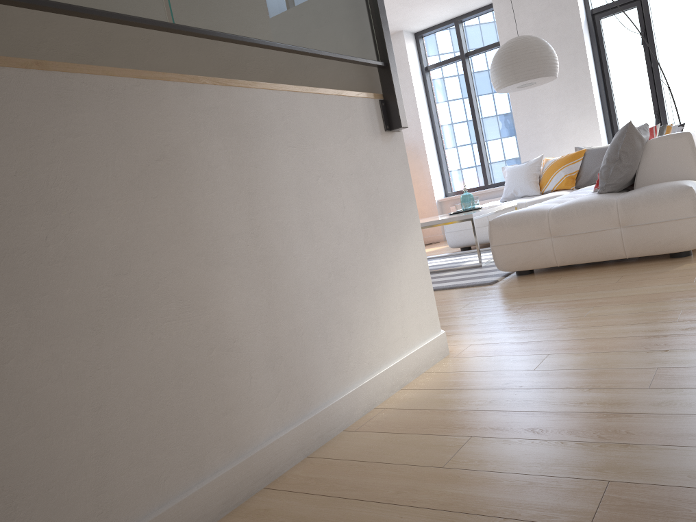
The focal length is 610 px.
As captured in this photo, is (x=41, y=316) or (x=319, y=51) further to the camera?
(x=319, y=51)

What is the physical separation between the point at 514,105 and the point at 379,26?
5.99 metres

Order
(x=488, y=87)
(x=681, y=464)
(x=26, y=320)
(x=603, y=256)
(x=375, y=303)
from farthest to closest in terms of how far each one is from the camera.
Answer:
(x=488, y=87), (x=603, y=256), (x=375, y=303), (x=681, y=464), (x=26, y=320)

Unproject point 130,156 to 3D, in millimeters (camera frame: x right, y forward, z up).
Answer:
(-484, 1351, 232)

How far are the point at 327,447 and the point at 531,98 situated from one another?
6886 millimetres

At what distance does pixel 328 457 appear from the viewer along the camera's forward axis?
5.40 ft

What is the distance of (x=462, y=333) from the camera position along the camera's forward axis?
276 cm

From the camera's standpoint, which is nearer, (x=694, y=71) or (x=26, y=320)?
(x=26, y=320)

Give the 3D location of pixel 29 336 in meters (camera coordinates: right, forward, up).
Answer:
(-0.59, 1.12, -0.14)

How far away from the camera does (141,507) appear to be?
1.27m

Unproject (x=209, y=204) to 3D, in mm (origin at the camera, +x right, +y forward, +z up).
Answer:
(-348, 1523, 142)

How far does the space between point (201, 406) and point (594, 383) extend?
1133 mm

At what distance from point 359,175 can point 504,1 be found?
6552 mm

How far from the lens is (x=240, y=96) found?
5.46 feet

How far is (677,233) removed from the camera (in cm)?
345

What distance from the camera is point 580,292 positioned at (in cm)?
313

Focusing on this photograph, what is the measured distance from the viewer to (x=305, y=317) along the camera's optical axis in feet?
5.81

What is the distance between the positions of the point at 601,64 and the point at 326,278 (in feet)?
22.9

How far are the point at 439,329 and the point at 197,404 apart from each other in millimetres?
1254

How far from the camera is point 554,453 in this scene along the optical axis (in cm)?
140

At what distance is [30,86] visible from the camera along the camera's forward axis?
3.88ft

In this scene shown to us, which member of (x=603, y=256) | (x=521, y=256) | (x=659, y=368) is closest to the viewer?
(x=659, y=368)

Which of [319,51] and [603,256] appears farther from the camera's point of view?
[603,256]
